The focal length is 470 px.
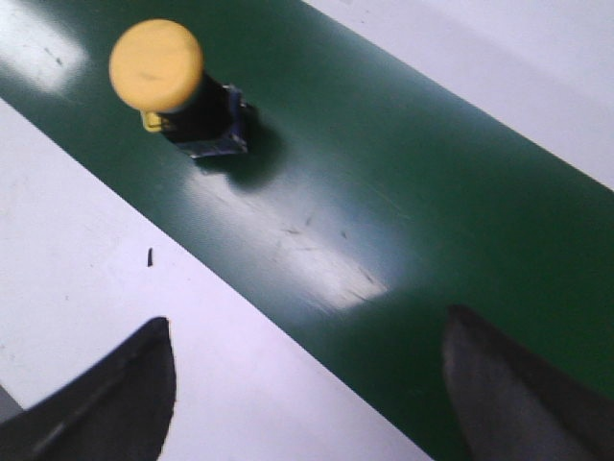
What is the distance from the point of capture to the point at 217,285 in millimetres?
315

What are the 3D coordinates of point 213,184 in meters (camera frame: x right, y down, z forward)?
(-0.048, -0.018, 0.251)

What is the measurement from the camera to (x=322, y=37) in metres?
0.257

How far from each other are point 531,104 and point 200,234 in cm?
22.3

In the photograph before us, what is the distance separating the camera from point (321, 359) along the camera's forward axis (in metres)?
0.227

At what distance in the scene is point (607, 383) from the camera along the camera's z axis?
0.208 meters

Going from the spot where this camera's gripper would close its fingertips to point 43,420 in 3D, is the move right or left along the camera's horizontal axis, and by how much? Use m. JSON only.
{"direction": "left", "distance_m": 0.042}

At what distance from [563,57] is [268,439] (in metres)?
0.306

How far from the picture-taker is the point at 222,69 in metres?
0.263

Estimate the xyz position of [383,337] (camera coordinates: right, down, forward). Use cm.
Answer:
(3.8, 5.6, 22.4)

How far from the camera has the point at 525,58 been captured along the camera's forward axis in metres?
0.311

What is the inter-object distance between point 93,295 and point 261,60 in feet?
0.642

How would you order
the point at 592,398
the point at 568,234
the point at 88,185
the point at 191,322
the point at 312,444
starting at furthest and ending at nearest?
the point at 88,185 → the point at 191,322 → the point at 312,444 → the point at 568,234 → the point at 592,398

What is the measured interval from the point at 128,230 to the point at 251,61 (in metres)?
0.150

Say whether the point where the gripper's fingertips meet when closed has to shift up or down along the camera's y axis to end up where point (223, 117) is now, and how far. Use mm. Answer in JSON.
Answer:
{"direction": "up", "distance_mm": 76}

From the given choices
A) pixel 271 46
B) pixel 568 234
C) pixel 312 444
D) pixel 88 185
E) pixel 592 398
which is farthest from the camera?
pixel 88 185

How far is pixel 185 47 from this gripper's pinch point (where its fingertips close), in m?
0.117

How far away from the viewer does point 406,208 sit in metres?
0.233

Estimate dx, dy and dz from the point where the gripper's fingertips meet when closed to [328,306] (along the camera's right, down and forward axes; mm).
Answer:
(9, 11, 114)

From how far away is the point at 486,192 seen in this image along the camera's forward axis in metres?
0.228

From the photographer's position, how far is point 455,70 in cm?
31.7

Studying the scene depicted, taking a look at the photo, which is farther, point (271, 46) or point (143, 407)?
point (271, 46)

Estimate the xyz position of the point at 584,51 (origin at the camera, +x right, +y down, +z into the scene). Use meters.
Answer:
(0.181, -0.108, 0.306)

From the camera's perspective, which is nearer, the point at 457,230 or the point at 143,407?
the point at 143,407

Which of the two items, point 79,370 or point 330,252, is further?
point 79,370

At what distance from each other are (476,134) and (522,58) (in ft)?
0.383

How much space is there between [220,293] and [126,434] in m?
0.228
